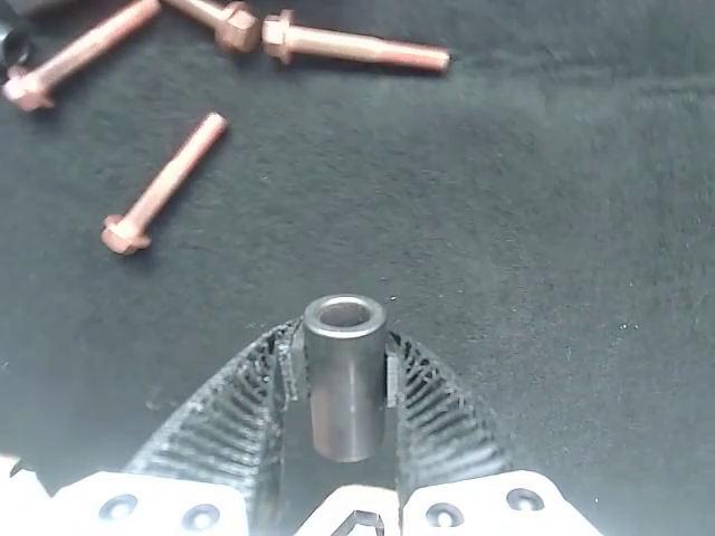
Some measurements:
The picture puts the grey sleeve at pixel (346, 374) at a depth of 121 millimeters.
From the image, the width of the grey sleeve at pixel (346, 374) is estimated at 20 millimeters.
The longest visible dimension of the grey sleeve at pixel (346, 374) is 45 millimeters.
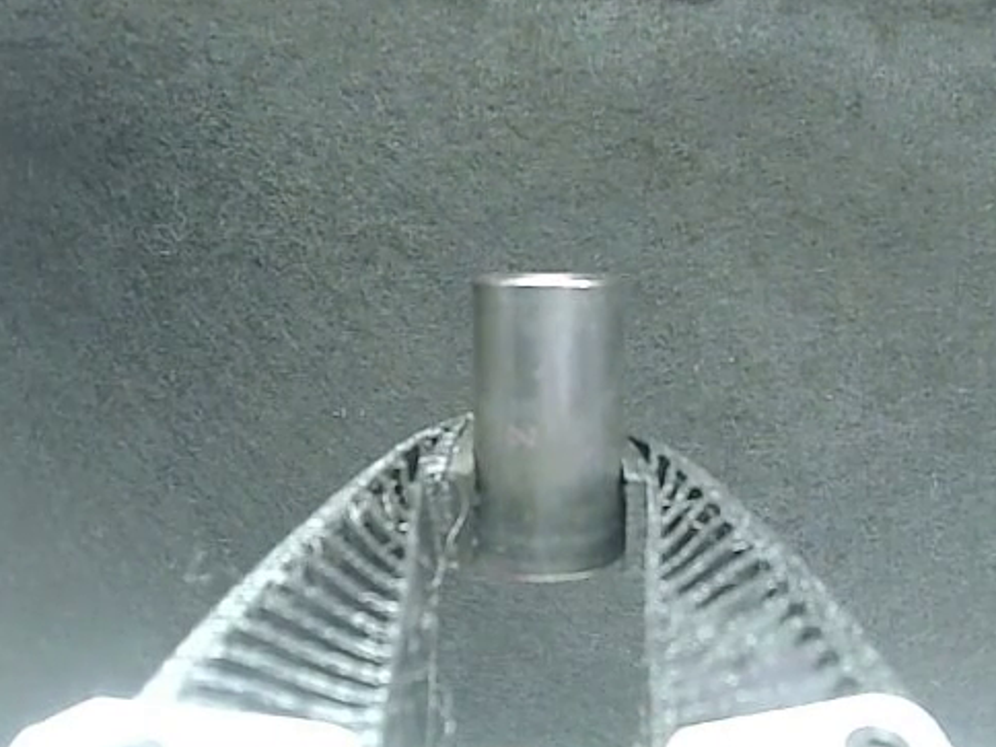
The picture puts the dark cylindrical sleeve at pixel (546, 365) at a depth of 112 millimeters.
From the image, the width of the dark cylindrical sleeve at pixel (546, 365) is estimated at 18 millimeters.
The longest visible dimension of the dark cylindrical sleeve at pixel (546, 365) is 38 millimeters.
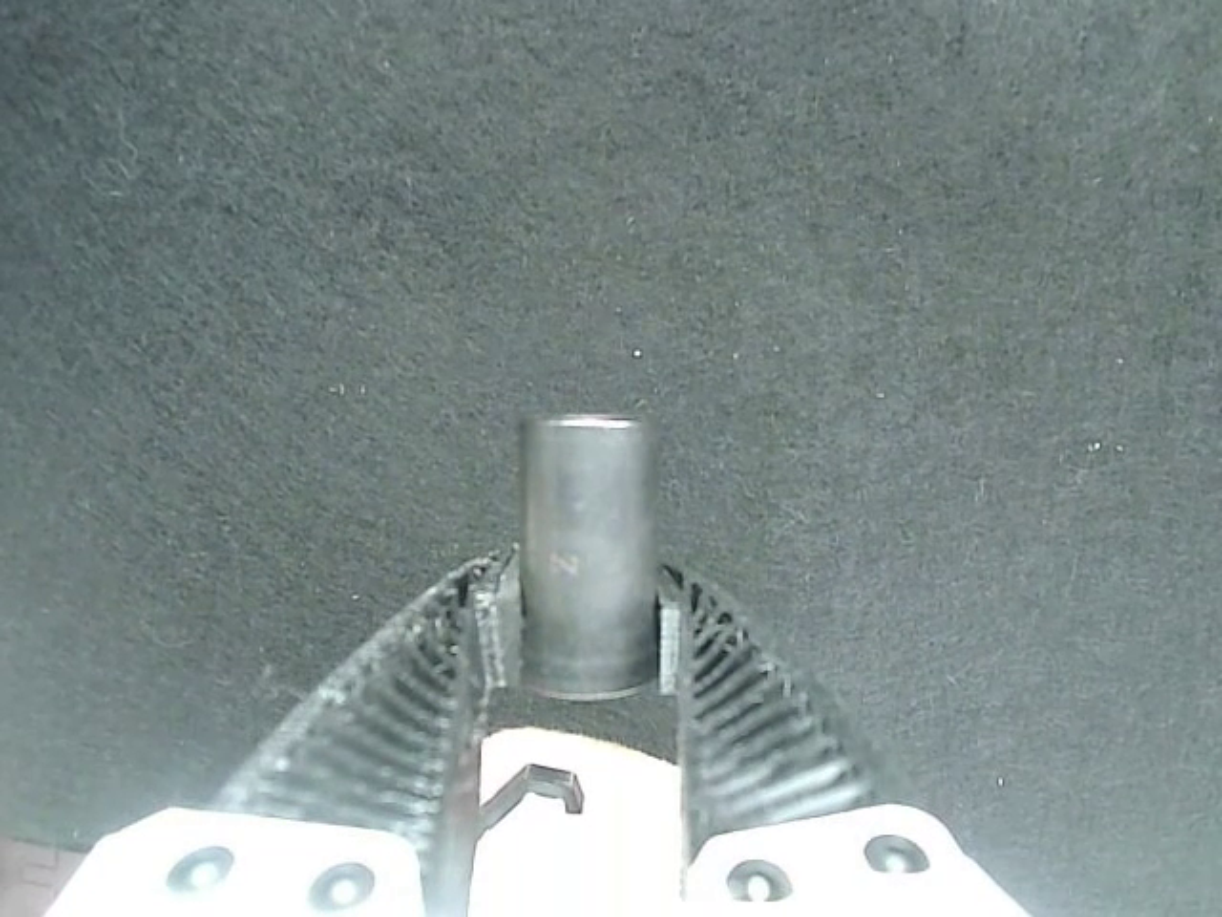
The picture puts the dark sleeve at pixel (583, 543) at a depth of 111 millimeters.
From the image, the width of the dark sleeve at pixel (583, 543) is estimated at 18 millimeters.
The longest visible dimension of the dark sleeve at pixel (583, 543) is 37 millimeters.
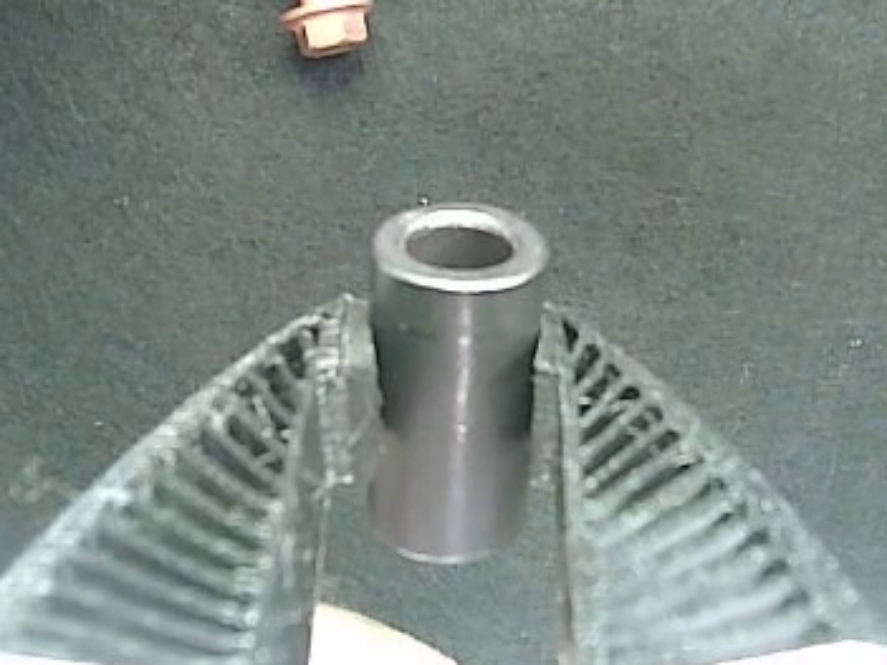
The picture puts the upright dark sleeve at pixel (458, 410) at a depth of 128 millimeters.
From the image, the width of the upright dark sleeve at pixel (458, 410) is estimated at 18 millimeters.
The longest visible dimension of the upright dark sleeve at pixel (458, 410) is 43 millimeters.
